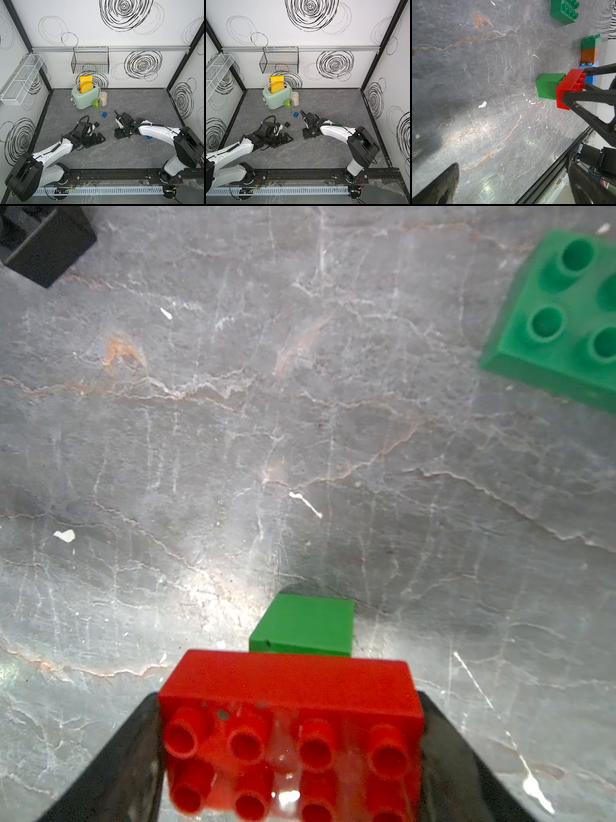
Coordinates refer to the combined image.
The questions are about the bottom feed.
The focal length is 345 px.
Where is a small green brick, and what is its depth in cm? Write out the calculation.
Location: (305, 624)
Endpoints: (259, 622), (354, 626)
Size in the image = sqrt((354 - 259)^2 + (626 - 622)^2) = 95 px
Actual size ≈ 3.3 cm
Distance = focal length * actual size / size in the image = 345 * 3.3 / 95 = 12.0 cm
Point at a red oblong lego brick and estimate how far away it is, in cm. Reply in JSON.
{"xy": [291, 686], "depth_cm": 8.6}
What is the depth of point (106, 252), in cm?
14.3
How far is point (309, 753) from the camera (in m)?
0.08
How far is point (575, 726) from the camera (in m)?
0.13
